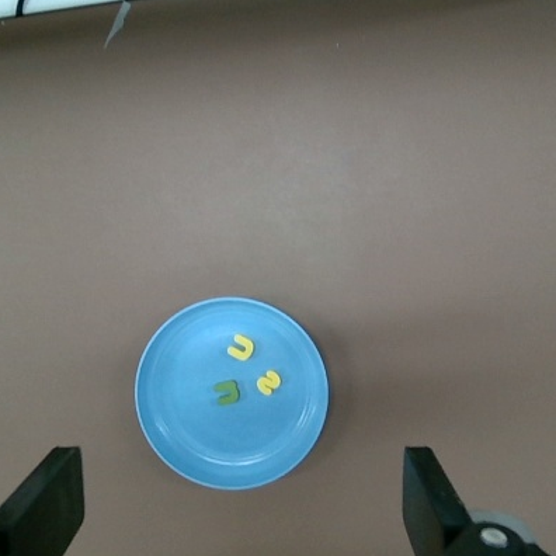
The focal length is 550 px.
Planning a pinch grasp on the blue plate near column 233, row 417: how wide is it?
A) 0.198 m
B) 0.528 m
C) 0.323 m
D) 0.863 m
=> A
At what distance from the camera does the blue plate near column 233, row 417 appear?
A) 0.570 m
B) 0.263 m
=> A
